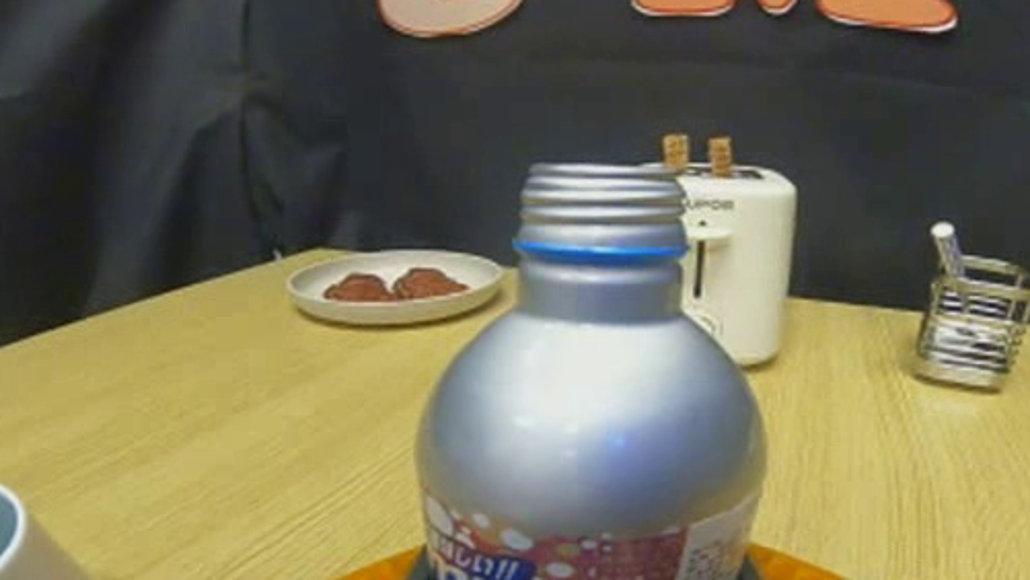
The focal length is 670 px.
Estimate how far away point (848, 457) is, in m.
0.353
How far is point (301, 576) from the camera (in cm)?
23.9
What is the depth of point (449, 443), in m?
0.103
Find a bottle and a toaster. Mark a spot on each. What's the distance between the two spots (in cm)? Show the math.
Bottle: pixel (589, 486), depth ≈ 9.2 cm
Toaster: pixel (741, 262), depth ≈ 46.7 cm
Difference across the image ≈ 14.5 cm
Depth difference = 46.7 − 9.2 = 37.5 cm
Total distance = √(difference across the image² + depth difference²) = √(14.5² + 37.5²) = 40.2 cm
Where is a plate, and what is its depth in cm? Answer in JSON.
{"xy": [393, 282], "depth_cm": 62.5}
